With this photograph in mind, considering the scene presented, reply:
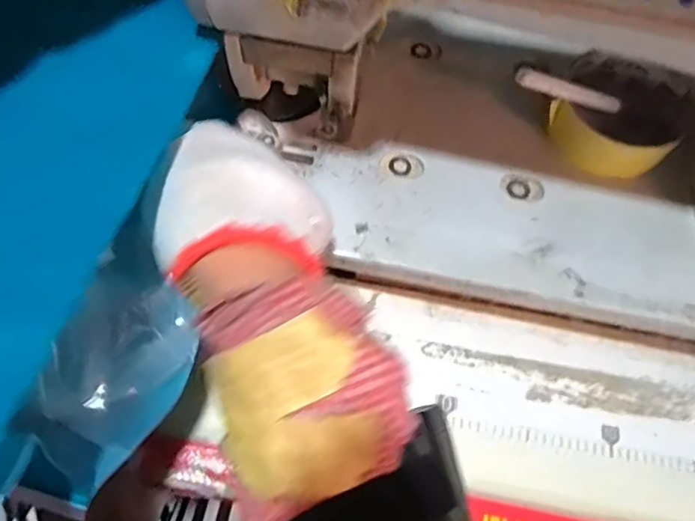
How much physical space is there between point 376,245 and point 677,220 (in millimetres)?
186

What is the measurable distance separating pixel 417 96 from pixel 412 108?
1.3 centimetres

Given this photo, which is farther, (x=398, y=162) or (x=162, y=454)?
(x=398, y=162)

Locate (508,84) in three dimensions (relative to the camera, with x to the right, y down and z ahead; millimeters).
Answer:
(107, -118, 370)

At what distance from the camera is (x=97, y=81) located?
251mm

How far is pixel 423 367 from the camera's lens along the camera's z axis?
1.138ft

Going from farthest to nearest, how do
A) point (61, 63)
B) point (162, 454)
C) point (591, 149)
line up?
1. point (591, 149)
2. point (162, 454)
3. point (61, 63)

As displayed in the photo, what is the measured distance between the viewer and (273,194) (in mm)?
253

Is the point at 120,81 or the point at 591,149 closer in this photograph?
the point at 120,81

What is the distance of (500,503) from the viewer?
0.317 m

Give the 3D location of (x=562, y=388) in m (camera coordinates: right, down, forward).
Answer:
(0.135, 0.081, 0.349)

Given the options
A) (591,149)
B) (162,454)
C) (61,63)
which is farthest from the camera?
(591,149)

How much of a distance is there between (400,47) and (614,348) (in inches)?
9.91

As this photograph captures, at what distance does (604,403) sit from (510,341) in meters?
0.067

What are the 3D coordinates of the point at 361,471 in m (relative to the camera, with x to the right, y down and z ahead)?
(0.005, 0.075, 0.193)

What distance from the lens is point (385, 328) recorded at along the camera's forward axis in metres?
0.355

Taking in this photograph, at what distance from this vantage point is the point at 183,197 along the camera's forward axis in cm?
23.8

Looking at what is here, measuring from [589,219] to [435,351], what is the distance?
0.123 metres

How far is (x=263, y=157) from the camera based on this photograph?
252 millimetres

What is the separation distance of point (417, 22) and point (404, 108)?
7.4 cm

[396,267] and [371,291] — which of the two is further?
[371,291]

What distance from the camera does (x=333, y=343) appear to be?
0.190 m

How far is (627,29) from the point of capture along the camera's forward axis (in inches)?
8.77
